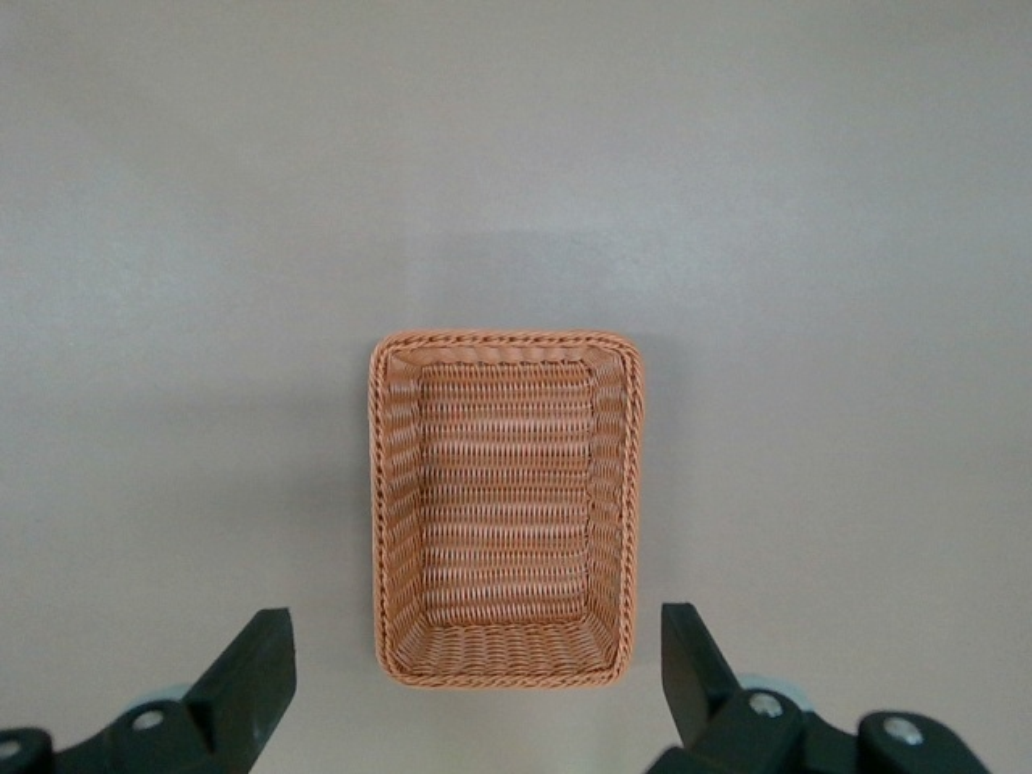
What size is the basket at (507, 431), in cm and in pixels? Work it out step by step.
Physical span ≈ 32.1 cm
Edges: (506, 332), (506, 686)
Apparent span = 686 - 332 = 354 px
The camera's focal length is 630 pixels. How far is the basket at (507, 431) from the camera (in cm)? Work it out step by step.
Distance = focal length · physical span / apparent span = 630 · 32.1 / 354 = 57.1 cm
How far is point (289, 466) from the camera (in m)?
0.622
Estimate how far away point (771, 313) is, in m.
0.607
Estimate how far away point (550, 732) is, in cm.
64.6
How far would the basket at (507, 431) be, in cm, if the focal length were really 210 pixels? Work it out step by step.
Distance = focal length · physical span / apparent span = 210 · 32.1 / 354 = 19.0 cm
